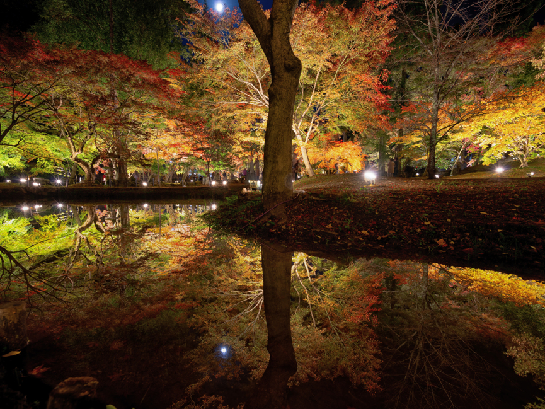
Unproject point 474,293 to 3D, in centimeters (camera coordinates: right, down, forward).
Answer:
(255, 112, 312)

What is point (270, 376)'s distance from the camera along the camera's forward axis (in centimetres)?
193

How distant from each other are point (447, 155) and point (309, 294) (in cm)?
2952

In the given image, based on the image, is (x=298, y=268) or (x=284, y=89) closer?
(x=298, y=268)

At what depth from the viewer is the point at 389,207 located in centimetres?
599

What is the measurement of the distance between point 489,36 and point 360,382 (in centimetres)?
1504

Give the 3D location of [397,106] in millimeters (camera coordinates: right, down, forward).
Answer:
(9919, -7785, 19568)

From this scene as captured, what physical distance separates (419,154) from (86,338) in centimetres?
2598

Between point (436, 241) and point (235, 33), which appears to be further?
point (235, 33)

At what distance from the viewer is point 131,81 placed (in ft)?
38.9

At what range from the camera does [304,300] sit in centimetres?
311

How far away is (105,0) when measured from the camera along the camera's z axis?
597 inches

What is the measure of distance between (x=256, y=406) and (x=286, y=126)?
5109 millimetres

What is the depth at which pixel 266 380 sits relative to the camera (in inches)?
74.3

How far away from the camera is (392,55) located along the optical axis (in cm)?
1627

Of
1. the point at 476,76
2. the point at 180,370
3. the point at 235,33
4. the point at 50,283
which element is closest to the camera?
the point at 180,370

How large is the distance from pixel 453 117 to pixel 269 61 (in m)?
16.9

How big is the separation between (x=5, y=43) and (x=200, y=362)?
40.3 ft

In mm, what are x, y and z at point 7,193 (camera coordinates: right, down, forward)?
(-15453, -630, 13975)

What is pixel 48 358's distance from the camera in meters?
1.92

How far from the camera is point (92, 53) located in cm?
1048

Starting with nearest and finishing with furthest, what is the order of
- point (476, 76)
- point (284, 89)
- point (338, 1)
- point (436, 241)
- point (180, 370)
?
point (180, 370) < point (436, 241) < point (284, 89) < point (476, 76) < point (338, 1)

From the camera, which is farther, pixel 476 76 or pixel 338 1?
pixel 338 1
